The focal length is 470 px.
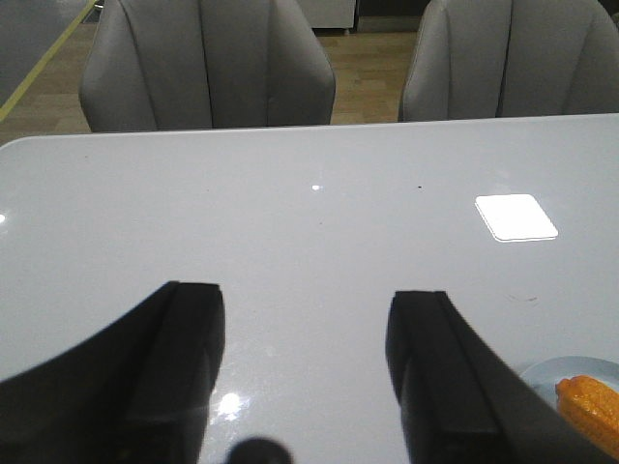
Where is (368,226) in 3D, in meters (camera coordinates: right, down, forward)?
(0.075, 0.021, 0.618)

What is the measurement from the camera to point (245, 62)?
1.018m

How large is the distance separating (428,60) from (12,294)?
79.2cm

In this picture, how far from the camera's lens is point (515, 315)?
51.0 centimetres

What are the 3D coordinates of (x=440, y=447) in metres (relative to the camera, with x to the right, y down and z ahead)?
(0.020, 0.036, 0.072)

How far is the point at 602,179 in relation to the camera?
71.6 cm

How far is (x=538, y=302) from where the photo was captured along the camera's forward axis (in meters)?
0.527

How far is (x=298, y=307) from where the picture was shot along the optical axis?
0.511 m

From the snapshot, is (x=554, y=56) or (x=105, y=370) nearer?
(x=105, y=370)

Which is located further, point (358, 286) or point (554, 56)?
point (554, 56)

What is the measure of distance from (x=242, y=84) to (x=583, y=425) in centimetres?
87.3

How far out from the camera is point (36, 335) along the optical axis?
477 millimetres

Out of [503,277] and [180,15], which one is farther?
[180,15]

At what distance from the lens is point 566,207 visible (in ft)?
2.162

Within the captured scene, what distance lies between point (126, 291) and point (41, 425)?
0.495 m

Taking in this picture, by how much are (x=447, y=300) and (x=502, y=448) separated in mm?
42

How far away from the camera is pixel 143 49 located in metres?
0.956

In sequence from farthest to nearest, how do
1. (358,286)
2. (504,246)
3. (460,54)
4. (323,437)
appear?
(460,54)
(504,246)
(358,286)
(323,437)

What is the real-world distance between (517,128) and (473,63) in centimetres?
21.4

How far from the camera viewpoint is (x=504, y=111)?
1034 mm

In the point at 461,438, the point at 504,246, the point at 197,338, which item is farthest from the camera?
the point at 504,246

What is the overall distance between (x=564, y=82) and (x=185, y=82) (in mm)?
787

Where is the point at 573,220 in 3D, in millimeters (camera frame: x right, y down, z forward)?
(350, 14, 637)
